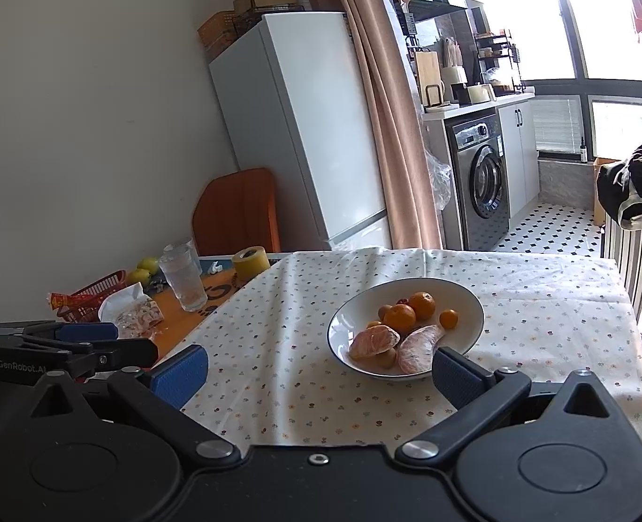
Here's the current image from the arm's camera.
**How far is point (340, 106) to point (404, 377) in centimetres? No need to be exact.**
roughly 109 cm

**depth from camera for point (340, 106)
In centimetres, please. No need to be exact.**
roughly 120 cm

**At what distance from the camera does point (353, 355) appear in centimetres? No need to be exact.**
roughly 42 cm

**Point (256, 92) is how far from point (460, 382) in centimetres? No need to be exact.**
roughly 129 cm

**How far from the camera would you say point (147, 473) is in centimetres? No need to be exact.**
roughly 5 cm

